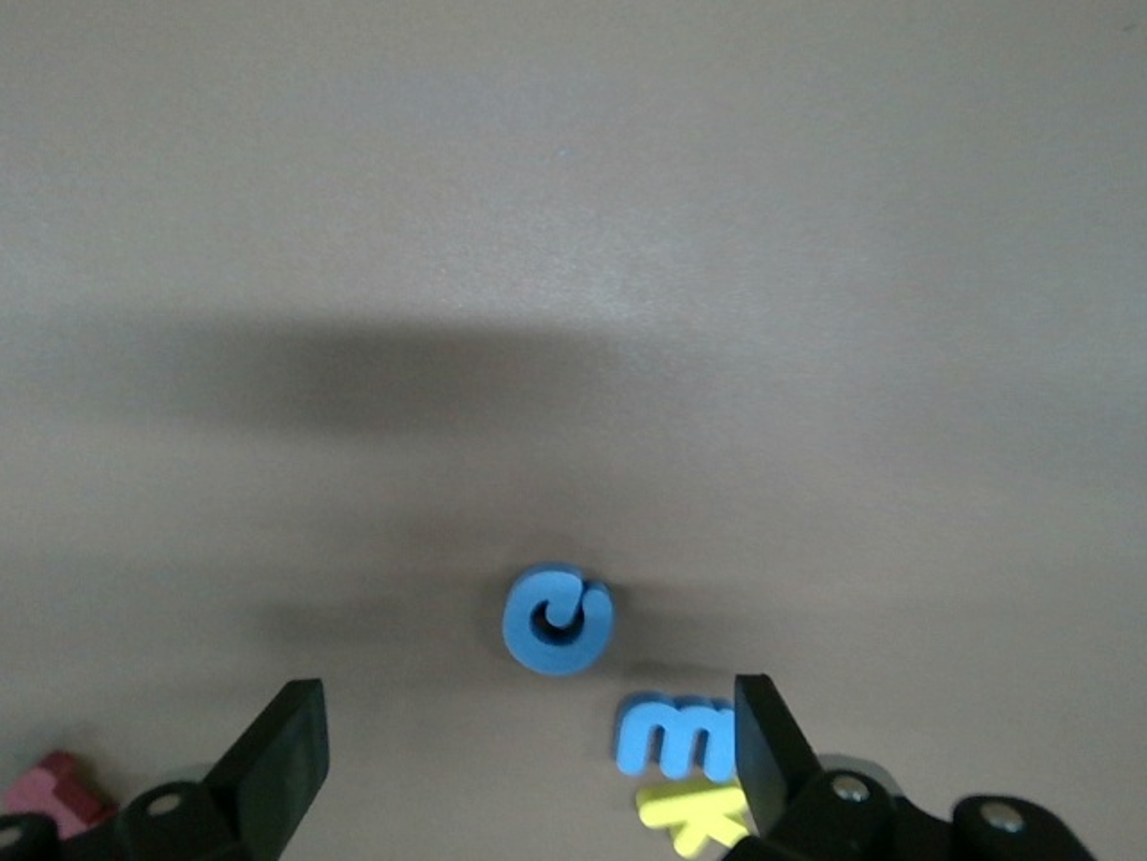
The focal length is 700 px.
**Question:** For a 80 millimetres opening, is the blue curled letter seen at column 560, row 614 narrow enough?
Options: Yes | No
**Answer:** Yes

**Question:** Distance of the blue curled letter seen at column 560, row 614 from the lens?
Options: 203 millimetres | 393 millimetres
**Answer:** 203 millimetres

